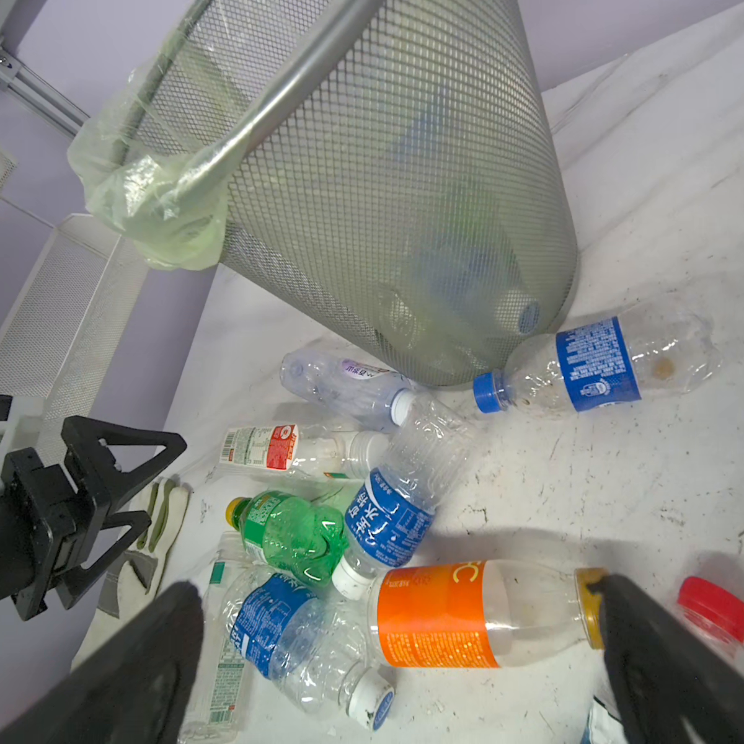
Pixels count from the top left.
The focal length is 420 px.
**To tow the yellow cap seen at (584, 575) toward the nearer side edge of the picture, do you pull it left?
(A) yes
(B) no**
B

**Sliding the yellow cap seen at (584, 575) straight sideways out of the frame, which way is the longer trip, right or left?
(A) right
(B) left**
B

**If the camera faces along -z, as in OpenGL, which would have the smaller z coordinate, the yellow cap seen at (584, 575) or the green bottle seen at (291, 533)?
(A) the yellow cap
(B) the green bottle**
B

